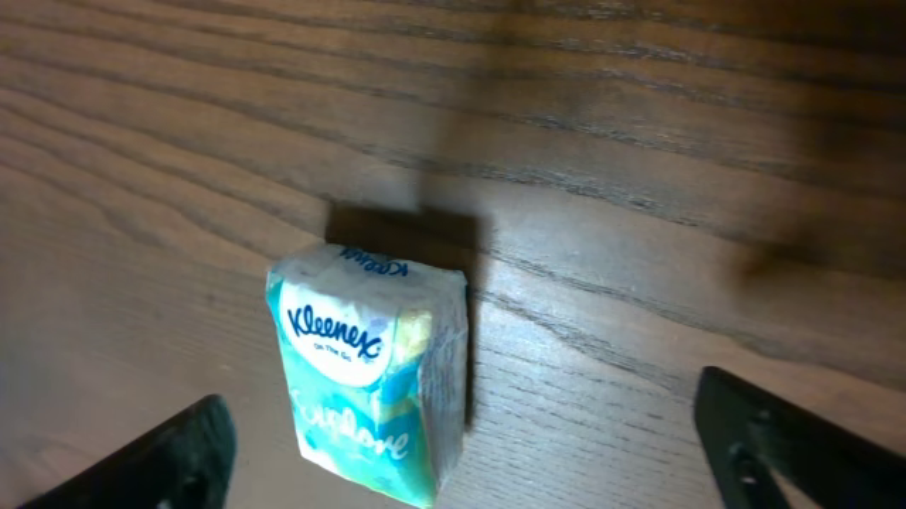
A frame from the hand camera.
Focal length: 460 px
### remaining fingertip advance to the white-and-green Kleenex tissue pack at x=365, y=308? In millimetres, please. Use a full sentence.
The forward distance from the fingertips along the gripper's pointing direction to the white-and-green Kleenex tissue pack at x=365, y=308 is 24 mm.

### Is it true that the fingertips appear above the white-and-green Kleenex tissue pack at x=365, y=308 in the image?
No.

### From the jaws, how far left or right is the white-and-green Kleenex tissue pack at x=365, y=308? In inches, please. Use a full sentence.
Relative to the jaws, the side-to-side position of the white-and-green Kleenex tissue pack at x=365, y=308 is 0.8 in left.

